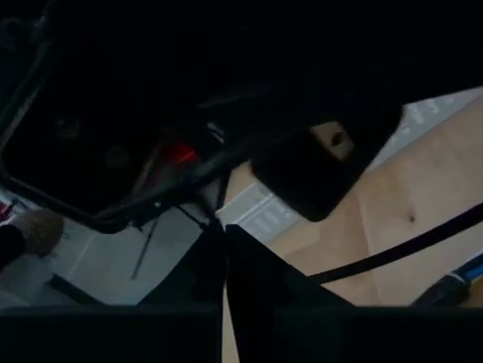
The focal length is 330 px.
> How far must the jaws travel forward to reach the level of the black strap at (x=438, y=237)?
11.3 cm
> Estimate how far the black strap at (x=438, y=237) sits to the left or right of the gripper tips.
right: 16.8 cm
